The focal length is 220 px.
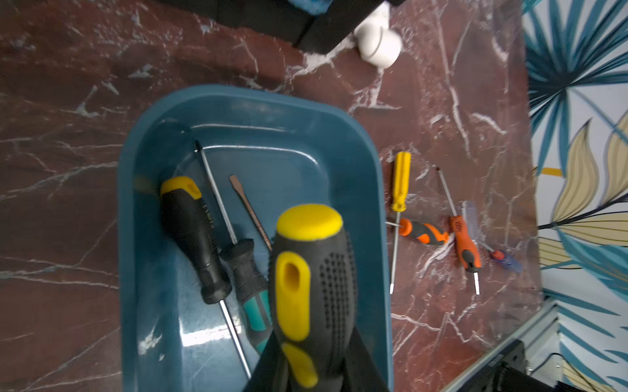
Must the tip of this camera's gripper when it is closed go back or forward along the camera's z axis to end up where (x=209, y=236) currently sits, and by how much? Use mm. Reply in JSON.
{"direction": "forward", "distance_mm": 56}

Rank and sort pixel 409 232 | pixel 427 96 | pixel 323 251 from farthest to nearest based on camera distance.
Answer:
pixel 427 96
pixel 409 232
pixel 323 251

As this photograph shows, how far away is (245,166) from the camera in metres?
0.185

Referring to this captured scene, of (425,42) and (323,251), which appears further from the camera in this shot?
(425,42)

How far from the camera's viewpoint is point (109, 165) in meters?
0.147

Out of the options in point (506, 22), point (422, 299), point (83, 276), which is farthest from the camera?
point (506, 22)

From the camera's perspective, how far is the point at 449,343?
1.055ft

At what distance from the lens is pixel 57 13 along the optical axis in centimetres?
13.8

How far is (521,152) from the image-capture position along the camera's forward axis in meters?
0.470

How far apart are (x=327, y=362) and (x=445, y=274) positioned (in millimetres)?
332

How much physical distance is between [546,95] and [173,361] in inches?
32.12

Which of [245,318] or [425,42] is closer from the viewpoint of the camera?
[245,318]

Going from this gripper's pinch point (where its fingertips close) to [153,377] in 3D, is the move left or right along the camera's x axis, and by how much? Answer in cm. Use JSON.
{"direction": "left", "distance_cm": 8.5}

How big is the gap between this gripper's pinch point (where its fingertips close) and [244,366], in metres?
0.126

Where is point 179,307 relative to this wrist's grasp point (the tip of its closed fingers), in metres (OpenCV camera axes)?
(-0.096, 0.025, 0.062)

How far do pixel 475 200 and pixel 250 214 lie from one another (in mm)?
376

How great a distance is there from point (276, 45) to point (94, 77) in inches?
5.52

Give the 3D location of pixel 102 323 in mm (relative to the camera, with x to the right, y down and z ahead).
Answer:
(-137, 78, 142)

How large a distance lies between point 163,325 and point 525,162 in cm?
67.2

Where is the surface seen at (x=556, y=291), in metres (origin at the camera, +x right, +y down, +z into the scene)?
(0.586, 0.217, 0.528)

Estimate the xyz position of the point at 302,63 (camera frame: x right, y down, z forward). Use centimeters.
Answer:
(-1.1, -12.4, 22.1)

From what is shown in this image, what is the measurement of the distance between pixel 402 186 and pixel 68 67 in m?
0.298

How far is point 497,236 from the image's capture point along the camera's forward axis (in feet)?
1.326

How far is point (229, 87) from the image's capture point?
0.403 feet

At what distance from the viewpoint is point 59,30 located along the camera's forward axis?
0.138m

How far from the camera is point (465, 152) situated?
36.2 cm

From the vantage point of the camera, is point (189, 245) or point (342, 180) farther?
point (342, 180)
